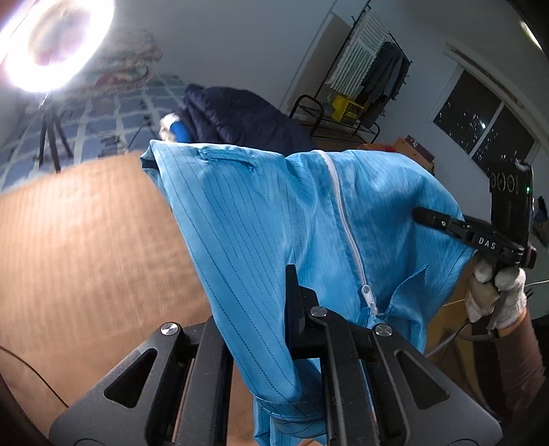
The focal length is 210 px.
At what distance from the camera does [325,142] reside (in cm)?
211.9

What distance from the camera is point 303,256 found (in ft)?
0.503

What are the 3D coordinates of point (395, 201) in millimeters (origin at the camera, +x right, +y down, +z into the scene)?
(123, -16, 192)

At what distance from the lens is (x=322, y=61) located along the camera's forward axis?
1915 mm

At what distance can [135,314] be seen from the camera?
240mm

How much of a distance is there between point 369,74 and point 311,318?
2605 mm

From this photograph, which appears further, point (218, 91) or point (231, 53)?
point (231, 53)

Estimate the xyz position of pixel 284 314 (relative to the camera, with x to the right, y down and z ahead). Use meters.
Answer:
(0.004, 0.041, 0.082)

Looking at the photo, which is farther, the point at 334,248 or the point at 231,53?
the point at 231,53

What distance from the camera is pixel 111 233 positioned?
0.990ft

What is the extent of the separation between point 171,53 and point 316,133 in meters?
1.701

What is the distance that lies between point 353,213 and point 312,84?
2.523m

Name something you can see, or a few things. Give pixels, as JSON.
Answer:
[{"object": "blue jacket", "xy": [260, 220]}, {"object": "brown table", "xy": [86, 247]}]

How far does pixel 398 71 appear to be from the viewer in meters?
1.679

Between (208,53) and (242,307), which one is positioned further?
(208,53)

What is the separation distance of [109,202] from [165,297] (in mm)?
238

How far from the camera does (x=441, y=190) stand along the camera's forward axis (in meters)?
0.188

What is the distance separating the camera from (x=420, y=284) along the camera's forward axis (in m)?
0.186
